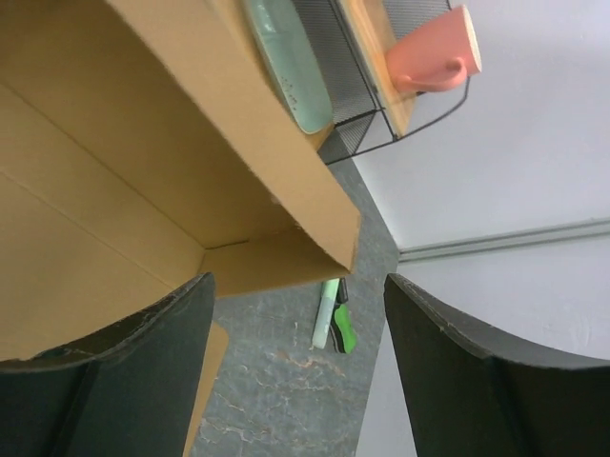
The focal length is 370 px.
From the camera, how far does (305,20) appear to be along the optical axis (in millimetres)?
607

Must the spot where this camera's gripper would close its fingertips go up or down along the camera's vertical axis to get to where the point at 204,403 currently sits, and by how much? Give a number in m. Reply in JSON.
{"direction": "down", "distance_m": 0.147}

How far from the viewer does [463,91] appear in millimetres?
625

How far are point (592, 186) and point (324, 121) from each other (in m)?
0.496

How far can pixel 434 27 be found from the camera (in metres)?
0.448

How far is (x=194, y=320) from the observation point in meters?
0.121

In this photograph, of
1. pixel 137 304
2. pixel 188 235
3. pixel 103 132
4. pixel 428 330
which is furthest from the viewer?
pixel 188 235

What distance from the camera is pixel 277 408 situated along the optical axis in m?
0.446

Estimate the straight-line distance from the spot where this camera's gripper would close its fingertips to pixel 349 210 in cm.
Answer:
15.5

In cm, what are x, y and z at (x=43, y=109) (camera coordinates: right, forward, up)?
(-20.1, 28.5, 9.3)

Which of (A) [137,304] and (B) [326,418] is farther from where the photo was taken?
(B) [326,418]

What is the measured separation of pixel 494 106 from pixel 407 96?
187mm

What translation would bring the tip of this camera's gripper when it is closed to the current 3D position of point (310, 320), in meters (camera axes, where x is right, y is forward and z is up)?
(0.011, 0.383, -0.109)

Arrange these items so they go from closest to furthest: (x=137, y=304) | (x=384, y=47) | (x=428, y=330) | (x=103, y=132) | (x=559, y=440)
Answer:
(x=559, y=440), (x=428, y=330), (x=103, y=132), (x=137, y=304), (x=384, y=47)

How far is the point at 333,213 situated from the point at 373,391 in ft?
1.614

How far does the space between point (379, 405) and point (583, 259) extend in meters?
0.452

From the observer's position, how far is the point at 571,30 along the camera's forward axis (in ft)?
1.719

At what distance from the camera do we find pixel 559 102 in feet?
1.924

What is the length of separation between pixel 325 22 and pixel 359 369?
0.572m

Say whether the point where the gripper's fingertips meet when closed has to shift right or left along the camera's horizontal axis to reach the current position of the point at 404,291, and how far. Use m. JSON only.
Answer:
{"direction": "right", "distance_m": 0.034}

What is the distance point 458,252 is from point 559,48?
42.5 cm

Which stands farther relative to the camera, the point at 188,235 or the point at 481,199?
the point at 481,199

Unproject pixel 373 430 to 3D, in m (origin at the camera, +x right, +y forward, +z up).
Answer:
(0.115, 0.609, -0.331)

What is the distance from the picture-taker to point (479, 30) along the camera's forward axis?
55.9 centimetres

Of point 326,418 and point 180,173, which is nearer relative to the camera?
point 180,173

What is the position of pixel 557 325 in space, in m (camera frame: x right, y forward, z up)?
(0.416, 0.604, -0.157)

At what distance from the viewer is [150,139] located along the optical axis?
27.9 centimetres
